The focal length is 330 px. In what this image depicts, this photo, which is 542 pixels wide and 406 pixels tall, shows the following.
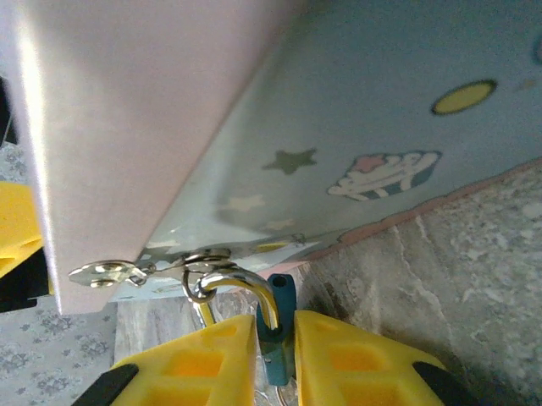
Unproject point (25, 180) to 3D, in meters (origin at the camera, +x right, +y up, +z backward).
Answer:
(-0.414, 0.037, -0.549)

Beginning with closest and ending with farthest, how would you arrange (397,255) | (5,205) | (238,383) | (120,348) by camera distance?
(238,383), (397,255), (5,205), (120,348)

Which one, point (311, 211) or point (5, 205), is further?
point (5, 205)

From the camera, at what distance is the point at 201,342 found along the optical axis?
7.4cm

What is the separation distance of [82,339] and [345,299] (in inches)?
26.39

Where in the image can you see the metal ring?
[188,286]

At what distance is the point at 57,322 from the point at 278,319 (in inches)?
25.73

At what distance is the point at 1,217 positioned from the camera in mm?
120

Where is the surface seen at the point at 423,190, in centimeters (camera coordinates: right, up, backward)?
(2.9, 0.2, -6.3)

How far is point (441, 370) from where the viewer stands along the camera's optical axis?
0.198 feet

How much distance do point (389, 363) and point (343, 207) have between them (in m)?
0.03

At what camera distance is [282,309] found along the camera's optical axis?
93 mm

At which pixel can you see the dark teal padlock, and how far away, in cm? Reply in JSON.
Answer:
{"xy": [281, 300], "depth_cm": 9.3}

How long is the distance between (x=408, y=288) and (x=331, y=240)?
0.072 feet

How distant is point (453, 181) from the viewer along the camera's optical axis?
0.199 feet

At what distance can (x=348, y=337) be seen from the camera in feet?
0.24

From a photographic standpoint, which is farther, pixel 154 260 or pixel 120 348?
pixel 120 348

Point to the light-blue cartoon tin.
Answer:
[381,101]

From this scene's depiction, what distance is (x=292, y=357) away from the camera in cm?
10.3

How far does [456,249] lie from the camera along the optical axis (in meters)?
0.07
